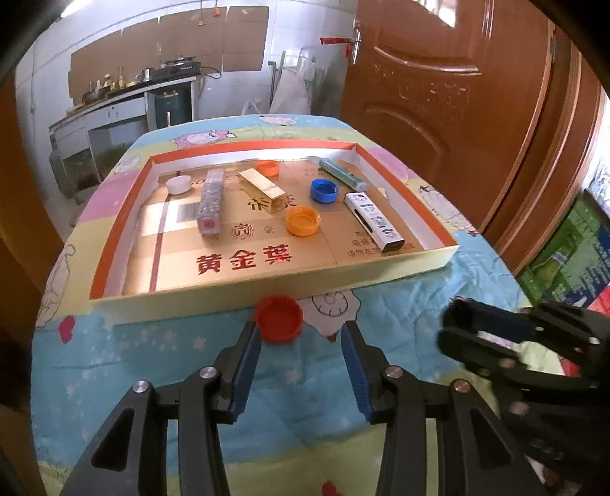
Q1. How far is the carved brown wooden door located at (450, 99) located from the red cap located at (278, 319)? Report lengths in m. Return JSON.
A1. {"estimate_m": 0.698}

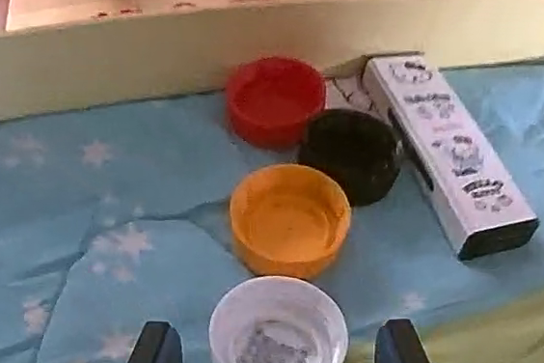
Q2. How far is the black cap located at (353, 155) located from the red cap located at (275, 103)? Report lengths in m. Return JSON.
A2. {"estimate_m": 0.032}

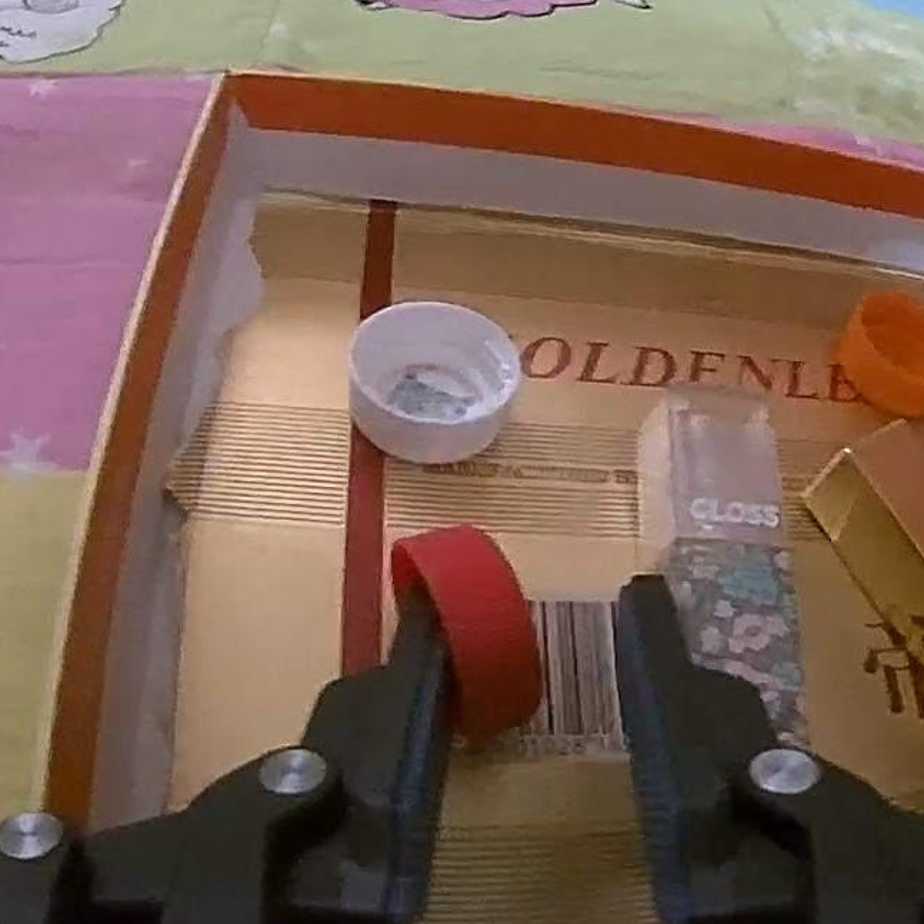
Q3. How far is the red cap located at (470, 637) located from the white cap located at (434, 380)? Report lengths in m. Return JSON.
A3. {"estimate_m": 0.059}

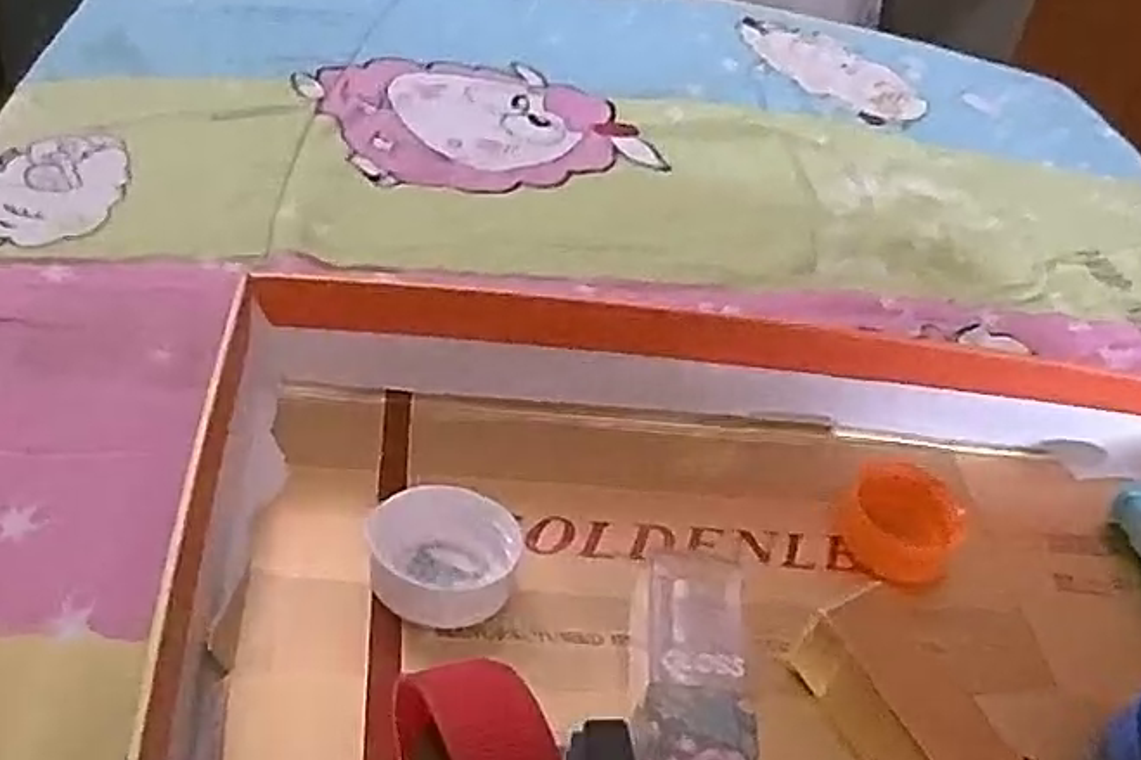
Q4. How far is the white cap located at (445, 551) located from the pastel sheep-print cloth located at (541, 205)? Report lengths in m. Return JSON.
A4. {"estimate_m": 0.161}

